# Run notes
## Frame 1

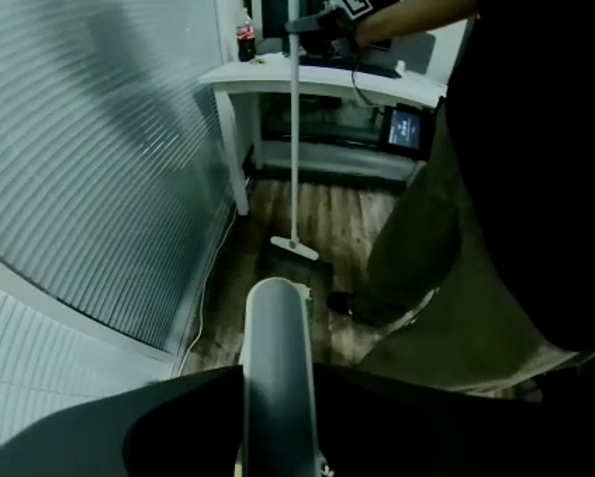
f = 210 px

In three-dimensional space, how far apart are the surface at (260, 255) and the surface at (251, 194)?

484 mm

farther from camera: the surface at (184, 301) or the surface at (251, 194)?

the surface at (251, 194)

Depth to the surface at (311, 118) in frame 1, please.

1784 mm

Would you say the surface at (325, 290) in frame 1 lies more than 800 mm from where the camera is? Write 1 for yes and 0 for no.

1

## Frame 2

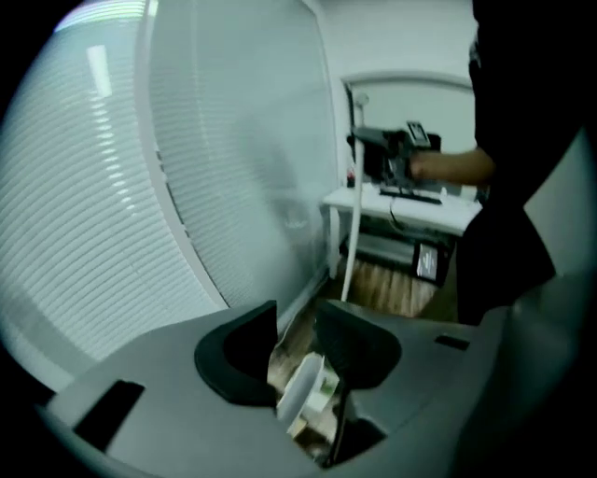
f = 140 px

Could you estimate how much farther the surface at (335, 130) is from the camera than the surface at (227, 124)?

602 mm

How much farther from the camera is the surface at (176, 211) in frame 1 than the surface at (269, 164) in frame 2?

145 mm

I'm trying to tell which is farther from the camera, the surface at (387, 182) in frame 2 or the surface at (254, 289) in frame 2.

the surface at (254, 289) in frame 2

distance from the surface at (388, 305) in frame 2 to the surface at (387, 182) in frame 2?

1084 mm

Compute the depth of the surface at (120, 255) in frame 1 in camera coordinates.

424 mm

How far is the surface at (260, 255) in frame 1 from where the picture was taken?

1051 mm

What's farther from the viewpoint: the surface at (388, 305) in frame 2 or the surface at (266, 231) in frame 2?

the surface at (388, 305) in frame 2

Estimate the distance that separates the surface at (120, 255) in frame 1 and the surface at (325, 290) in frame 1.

815 mm

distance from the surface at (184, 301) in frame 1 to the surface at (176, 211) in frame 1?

371 mm

